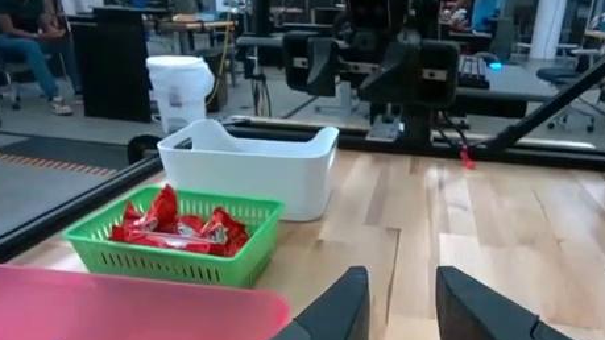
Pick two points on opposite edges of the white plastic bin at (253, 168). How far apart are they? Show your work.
Real size: about 18.3 cm
Edge pixels: (164, 165), (329, 174)
Size in the image = sqrt((329 - 164)^2 + (174 - 165)^2) = 165 px
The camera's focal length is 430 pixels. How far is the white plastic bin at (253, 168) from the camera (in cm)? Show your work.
Distance = focal length * real size / size in the image = 430 * 18.3 / 165 = 47.7 cm
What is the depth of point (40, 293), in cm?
27.5
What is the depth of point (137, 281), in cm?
26.2
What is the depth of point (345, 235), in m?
0.47
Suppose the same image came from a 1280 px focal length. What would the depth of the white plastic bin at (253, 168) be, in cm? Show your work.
Distance = focal length * real size / size in the image = 1280 * 18.3 / 165 = 142.0 cm
